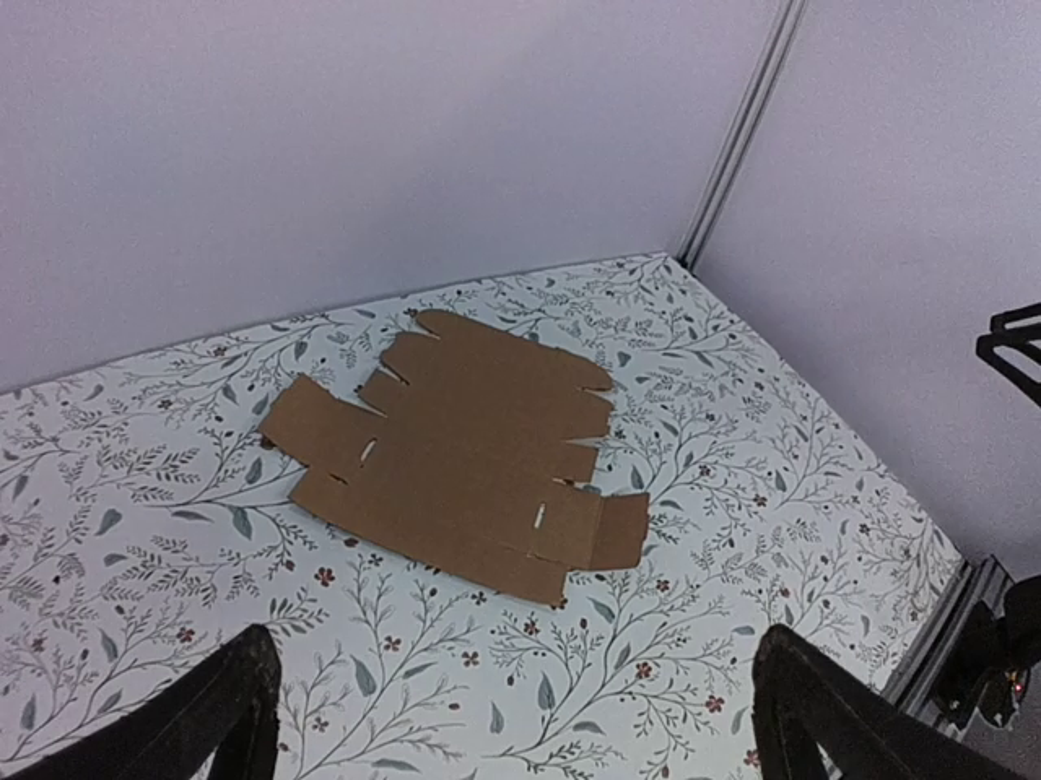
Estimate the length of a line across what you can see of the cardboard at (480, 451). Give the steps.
Actual span ~ 37.9 cm
Endpoints: (294, 382), (646, 514)
Span in pixels = sqrt((646 - 294)**2 + (514 - 382)**2) = 376 px
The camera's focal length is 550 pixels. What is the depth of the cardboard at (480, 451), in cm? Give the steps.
Distance from the camera = focal length * actual span / span in pixels = 550 * 37.9 / 376 = 55.4 cm
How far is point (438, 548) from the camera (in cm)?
46.0
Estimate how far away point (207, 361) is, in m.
0.547
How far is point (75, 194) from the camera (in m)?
0.378
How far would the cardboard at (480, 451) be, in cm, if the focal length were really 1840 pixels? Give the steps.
Distance from the camera = focal length * actual span / span in pixels = 1840 * 37.9 / 376 = 185.5 cm
